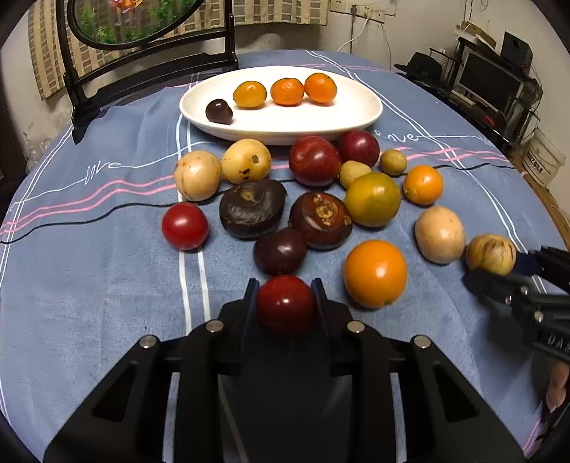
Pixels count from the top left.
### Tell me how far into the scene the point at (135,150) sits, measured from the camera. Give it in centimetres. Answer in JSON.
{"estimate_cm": 21.1}

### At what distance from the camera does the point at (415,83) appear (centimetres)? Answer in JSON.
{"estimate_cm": 89.6}

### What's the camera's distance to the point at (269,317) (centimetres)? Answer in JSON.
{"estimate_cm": 10.1}

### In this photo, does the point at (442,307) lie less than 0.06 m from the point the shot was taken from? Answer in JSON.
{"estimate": false}

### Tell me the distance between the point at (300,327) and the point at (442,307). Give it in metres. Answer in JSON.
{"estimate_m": 0.100}

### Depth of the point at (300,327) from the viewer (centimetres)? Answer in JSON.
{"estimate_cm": 10.2}

